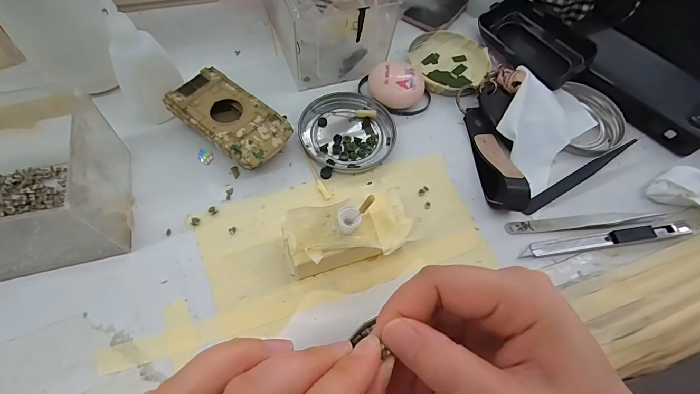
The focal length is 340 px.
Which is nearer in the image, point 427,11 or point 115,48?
point 115,48

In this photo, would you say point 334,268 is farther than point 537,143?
No

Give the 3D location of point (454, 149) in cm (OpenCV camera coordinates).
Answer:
(8.9, -4.1, 29.6)

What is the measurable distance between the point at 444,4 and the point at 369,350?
374mm

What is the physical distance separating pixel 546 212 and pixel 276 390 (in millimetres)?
242

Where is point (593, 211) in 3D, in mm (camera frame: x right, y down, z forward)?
(188, 11, 270)

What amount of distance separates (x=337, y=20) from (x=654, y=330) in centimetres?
30.9

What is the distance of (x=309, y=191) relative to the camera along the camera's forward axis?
0.26m

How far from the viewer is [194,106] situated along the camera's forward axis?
10.39 inches

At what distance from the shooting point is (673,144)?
309mm

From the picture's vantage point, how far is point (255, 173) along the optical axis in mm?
269

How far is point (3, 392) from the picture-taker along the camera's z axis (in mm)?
190

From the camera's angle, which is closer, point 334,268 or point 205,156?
point 334,268

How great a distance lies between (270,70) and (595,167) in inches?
11.78

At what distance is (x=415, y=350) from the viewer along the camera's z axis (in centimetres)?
13.6

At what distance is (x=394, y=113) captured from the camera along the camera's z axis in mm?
308

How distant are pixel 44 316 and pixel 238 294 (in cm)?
11.7

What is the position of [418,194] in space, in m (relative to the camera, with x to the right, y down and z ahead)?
(0.053, -0.002, 0.271)

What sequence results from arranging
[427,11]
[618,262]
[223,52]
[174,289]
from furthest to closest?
[427,11] > [223,52] > [618,262] > [174,289]

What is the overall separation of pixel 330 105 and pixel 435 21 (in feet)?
0.52

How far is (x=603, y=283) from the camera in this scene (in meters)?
0.24

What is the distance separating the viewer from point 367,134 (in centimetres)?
29.4

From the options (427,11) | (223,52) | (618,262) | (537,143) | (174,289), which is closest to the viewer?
(174,289)
